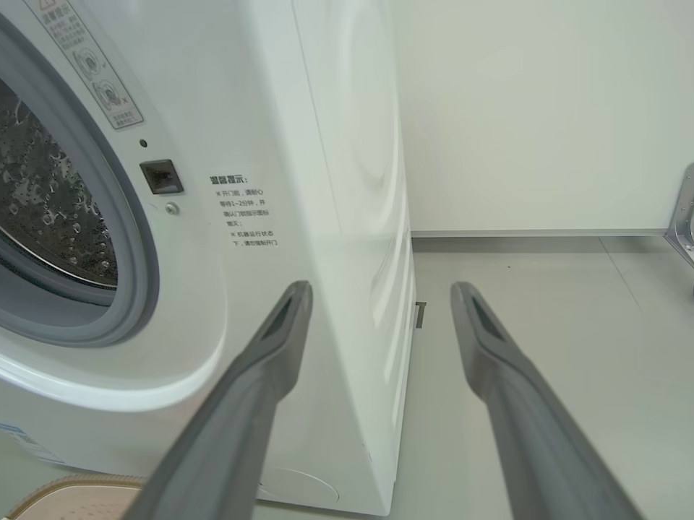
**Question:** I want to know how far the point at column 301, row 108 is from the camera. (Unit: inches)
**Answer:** 8.3 inches

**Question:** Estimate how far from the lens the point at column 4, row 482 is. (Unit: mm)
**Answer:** 595 millimetres

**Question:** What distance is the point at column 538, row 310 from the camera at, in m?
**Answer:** 0.753 metres

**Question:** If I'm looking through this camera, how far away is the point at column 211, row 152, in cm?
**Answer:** 20.4 centimetres

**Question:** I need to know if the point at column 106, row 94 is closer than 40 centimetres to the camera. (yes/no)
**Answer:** yes

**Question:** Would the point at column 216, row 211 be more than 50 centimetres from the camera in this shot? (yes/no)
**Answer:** no

